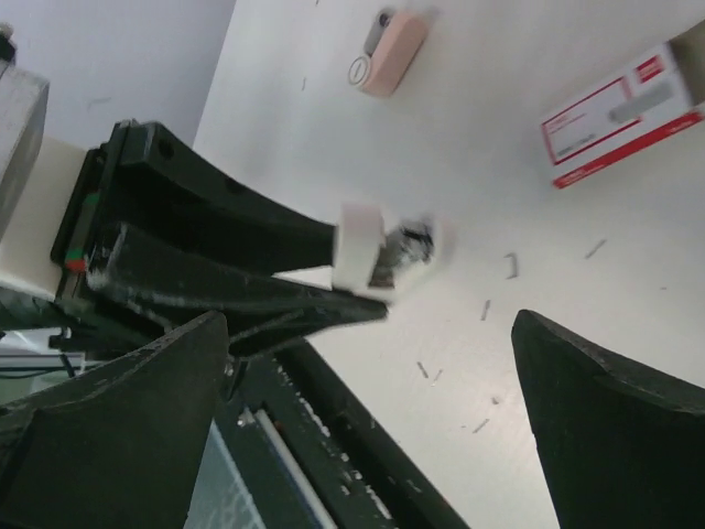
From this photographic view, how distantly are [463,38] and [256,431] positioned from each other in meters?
0.369

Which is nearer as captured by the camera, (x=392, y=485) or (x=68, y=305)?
(x=68, y=305)

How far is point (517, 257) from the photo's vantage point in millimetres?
258

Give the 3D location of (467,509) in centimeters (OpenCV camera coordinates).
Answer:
(6.5, 13.8, 26.2)

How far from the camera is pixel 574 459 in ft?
0.338

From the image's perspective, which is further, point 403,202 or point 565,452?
point 403,202

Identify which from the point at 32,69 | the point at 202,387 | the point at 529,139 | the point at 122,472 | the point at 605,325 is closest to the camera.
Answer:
the point at 122,472

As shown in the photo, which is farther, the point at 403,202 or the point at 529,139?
the point at 403,202

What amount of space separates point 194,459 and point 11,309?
13.6 centimetres

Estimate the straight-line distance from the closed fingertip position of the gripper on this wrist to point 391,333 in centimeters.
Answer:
18.2

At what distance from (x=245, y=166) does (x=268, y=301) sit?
383mm

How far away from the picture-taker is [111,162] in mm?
177

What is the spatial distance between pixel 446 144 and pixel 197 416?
0.799 feet

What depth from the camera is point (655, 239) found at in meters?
0.204

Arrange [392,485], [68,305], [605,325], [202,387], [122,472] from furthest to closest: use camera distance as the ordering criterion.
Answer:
1. [392,485]
2. [605,325]
3. [68,305]
4. [202,387]
5. [122,472]

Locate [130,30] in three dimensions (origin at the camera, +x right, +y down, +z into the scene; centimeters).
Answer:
(-29.6, -31.3, 64.2)

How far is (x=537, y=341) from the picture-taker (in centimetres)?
12.5

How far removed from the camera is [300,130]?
46.2cm

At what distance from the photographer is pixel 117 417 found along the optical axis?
8.6cm

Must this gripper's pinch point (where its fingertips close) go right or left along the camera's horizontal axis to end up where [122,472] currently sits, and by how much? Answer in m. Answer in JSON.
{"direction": "left", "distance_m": 0.047}

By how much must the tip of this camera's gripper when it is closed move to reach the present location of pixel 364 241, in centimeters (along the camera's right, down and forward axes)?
(-0.1, -2.6, 2.7)

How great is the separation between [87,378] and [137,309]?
0.084m

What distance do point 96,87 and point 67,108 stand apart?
0.152ft

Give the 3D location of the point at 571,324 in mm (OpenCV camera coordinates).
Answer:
(109, 30, 230)

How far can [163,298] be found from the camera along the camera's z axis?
0.559ft

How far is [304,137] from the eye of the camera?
452mm

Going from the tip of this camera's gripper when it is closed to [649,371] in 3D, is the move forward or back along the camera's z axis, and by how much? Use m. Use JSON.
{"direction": "back", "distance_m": 0.057}
